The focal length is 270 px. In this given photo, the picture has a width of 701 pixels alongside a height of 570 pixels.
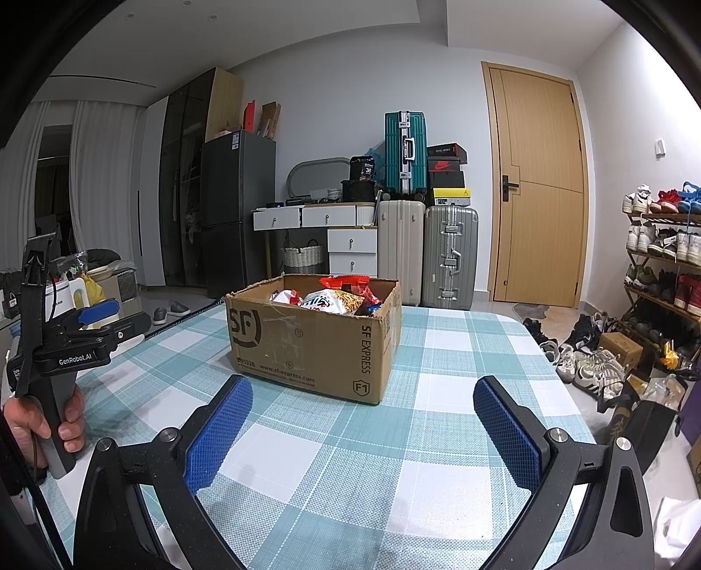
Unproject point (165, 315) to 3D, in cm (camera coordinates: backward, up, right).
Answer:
(-171.3, -10.5, -156.5)

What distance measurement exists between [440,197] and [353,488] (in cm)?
186.6

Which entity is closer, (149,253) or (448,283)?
(448,283)

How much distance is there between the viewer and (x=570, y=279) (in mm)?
1857

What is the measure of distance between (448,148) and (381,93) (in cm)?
86.2

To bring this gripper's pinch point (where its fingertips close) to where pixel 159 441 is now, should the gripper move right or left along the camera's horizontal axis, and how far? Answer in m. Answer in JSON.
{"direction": "left", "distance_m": 0.061}

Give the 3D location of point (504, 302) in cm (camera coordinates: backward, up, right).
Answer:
(-208.3, -0.1, 121.4)

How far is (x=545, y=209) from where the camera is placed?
178.4 centimetres

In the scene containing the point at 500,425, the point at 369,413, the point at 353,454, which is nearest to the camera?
the point at 500,425

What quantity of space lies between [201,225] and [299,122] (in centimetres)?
131.0

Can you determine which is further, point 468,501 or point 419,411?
point 419,411

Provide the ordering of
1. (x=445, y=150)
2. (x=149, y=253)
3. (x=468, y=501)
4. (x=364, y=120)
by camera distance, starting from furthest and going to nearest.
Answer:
(x=149, y=253) → (x=364, y=120) → (x=445, y=150) → (x=468, y=501)

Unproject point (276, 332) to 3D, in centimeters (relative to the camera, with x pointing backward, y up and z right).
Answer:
(-28.5, -3.3, -9.6)

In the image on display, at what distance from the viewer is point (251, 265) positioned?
210.8 centimetres

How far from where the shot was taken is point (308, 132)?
207.3cm

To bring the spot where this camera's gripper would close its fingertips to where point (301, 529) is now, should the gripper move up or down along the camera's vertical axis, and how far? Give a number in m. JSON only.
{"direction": "down", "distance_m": 0.122}

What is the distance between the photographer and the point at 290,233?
229.0 cm

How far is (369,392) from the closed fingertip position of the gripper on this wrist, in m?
0.156

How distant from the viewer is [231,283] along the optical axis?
2.137 metres

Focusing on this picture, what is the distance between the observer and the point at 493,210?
1938 mm

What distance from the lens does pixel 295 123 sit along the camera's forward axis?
2.071 metres

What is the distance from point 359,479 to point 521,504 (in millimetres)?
136

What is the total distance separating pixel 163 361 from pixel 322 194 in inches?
79.12

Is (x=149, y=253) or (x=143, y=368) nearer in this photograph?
(x=143, y=368)

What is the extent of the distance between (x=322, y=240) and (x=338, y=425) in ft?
7.104

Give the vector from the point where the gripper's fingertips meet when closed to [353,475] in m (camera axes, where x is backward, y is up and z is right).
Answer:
(-0.059, -0.105, -0.009)

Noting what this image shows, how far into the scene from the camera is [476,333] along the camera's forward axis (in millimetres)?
457
